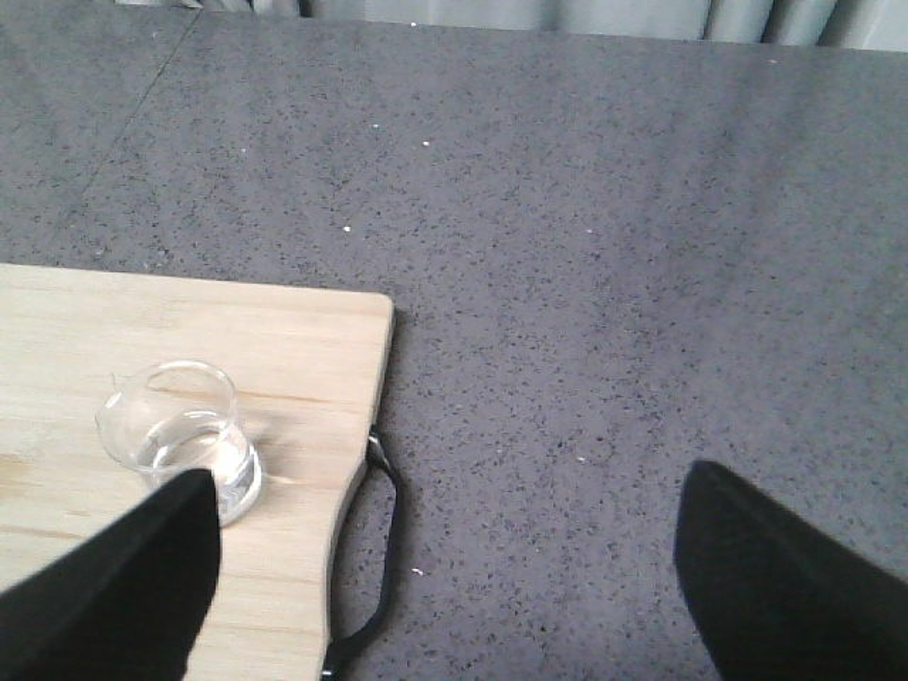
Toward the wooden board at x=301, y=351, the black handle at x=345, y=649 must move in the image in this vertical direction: up.
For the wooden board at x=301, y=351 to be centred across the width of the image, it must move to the right.
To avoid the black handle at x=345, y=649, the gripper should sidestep right.
